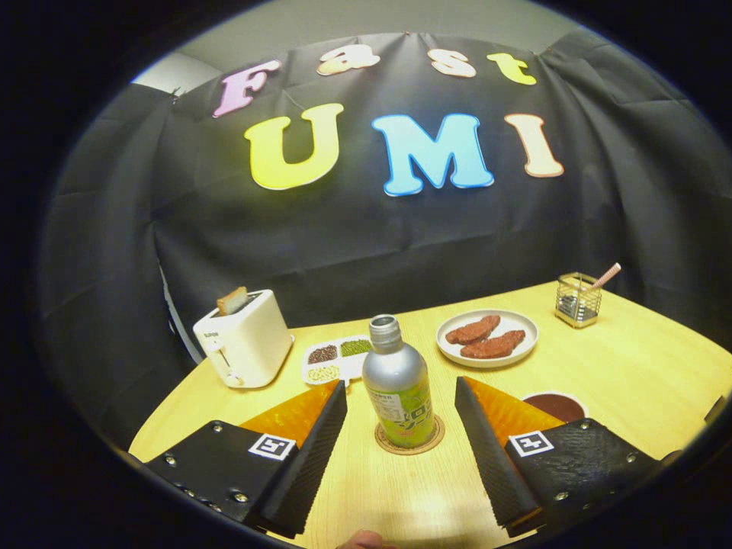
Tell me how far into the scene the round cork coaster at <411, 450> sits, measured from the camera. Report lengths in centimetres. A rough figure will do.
22 centimetres.
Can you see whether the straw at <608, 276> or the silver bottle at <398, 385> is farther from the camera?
The straw.
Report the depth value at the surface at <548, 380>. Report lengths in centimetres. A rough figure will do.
25 centimetres.
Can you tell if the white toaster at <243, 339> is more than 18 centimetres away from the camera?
Yes.
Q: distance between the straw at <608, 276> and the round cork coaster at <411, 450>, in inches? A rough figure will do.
19 inches.
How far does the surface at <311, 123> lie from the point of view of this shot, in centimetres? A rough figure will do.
59 centimetres.
